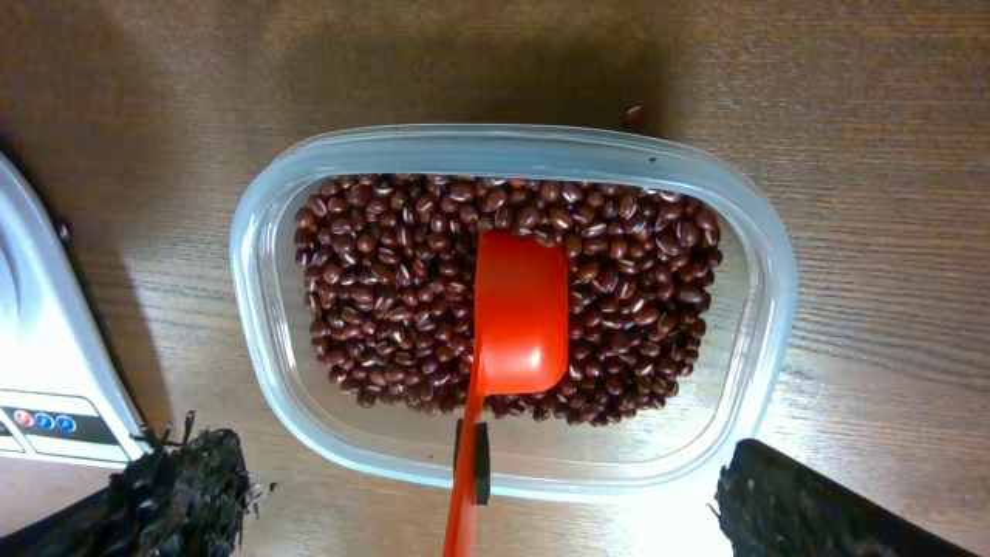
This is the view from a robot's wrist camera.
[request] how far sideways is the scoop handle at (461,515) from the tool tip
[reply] Left 0.6 cm
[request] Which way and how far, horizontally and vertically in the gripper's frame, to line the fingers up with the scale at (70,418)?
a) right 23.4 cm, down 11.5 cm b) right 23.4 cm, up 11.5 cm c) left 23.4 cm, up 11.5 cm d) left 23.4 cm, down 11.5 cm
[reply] d
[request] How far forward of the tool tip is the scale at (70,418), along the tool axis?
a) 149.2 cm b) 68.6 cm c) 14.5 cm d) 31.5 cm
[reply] c
